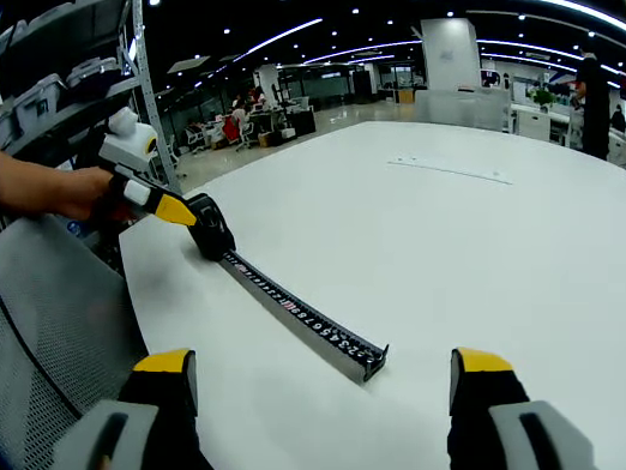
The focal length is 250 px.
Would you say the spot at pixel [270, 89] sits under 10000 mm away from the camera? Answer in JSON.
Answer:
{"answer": true}
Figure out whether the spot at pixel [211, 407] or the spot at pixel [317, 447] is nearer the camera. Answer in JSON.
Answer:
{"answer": "spot at pixel [317, 447]"}
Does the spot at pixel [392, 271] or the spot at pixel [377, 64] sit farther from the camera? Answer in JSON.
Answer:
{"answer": "spot at pixel [377, 64]"}
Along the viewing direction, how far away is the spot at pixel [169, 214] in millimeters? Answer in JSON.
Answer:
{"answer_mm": 260}
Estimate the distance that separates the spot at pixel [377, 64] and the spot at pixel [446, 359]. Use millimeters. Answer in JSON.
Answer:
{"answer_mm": 6584}
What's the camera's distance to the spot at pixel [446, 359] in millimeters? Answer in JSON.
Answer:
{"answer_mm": 158}
